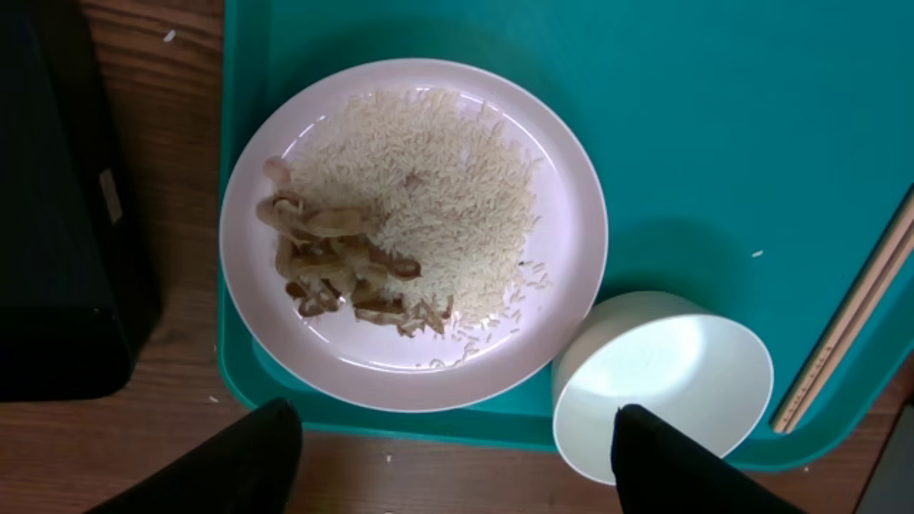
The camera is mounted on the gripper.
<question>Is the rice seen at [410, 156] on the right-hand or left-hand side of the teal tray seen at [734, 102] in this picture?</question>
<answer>Left</answer>
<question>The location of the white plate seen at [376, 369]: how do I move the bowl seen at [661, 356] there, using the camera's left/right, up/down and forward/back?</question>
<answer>Left by 17.2cm / down by 0.3cm / back by 2.0cm</answer>
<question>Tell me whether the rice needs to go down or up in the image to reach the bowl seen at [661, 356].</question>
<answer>Down</answer>
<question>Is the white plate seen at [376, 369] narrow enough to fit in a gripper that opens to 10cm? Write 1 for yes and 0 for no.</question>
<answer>0</answer>
